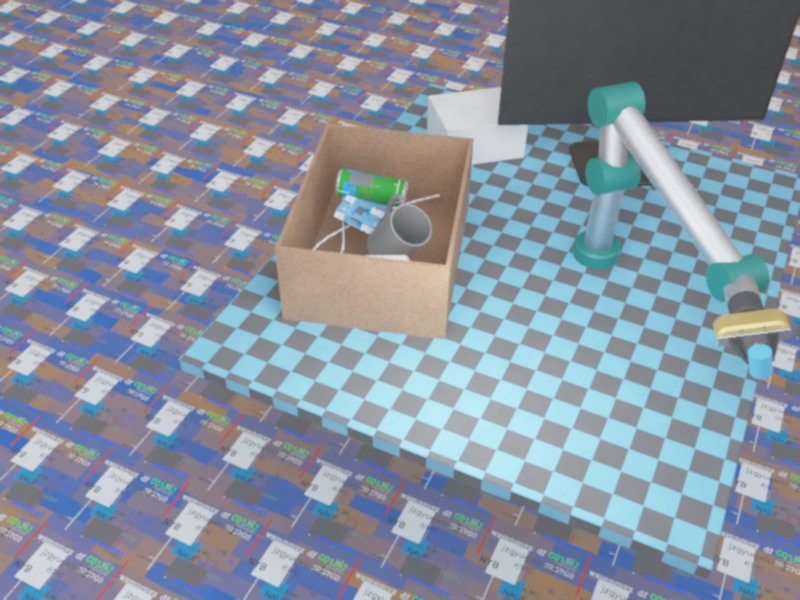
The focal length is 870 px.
How distant is the can near (369, 187) from the box near (476, 124) (cm)? Digits only.
38

in the picture how much farther away the monitor near (647, 49) is than the cylinder near (760, 361)
Use cm. Digits only.
48

Of the can near (369, 187) and pixel (668, 132), which one is farther from the camera?
pixel (668, 132)

Pixel (751, 434) is how far from the camera (cm)? Digits only.
233

Please identify which of pixel (428, 166) and pixel (428, 15) is nearest the camera.
pixel (428, 166)

the depth at the box near (476, 124) (cm)? Digits only.
191

Order pixel (607, 171) and pixel (419, 206) by distance to the camera: which is closest?
pixel (607, 171)

Find the distance between pixel (598, 80) and the camera. Use cm. Digits only.
182

